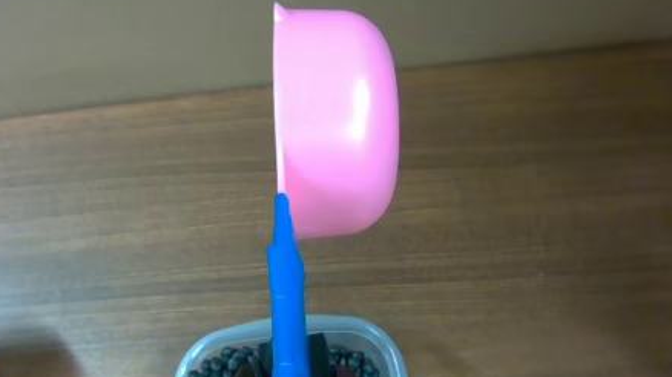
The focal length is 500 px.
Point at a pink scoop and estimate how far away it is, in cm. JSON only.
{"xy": [336, 100], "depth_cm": 12.9}
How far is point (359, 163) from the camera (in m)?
0.132
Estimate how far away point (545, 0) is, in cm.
49.3
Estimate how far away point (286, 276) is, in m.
0.092
